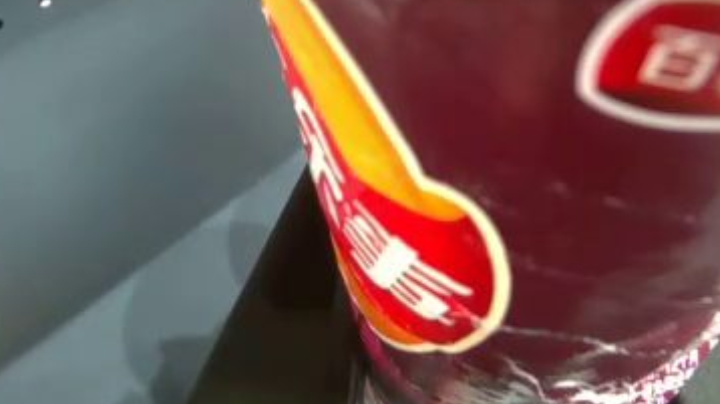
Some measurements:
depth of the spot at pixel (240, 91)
about 31cm
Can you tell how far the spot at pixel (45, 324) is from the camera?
about 25cm
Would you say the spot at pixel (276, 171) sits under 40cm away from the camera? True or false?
true
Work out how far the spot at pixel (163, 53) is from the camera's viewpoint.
about 33cm
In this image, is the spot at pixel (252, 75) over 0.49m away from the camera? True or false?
false
